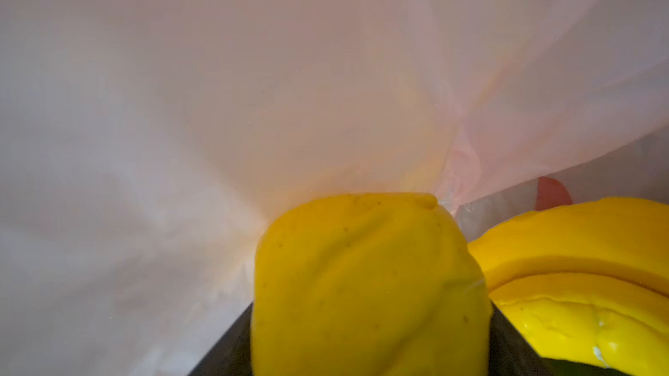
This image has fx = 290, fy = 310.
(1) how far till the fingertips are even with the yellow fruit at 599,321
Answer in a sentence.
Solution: Measured along the approach axis, the fingertips are short of the yellow fruit at 599,321 by 0.6 centimeters.
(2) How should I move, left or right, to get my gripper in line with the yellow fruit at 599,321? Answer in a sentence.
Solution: In this image, the yellow fruit at 599,321 sits on the gripper's right.
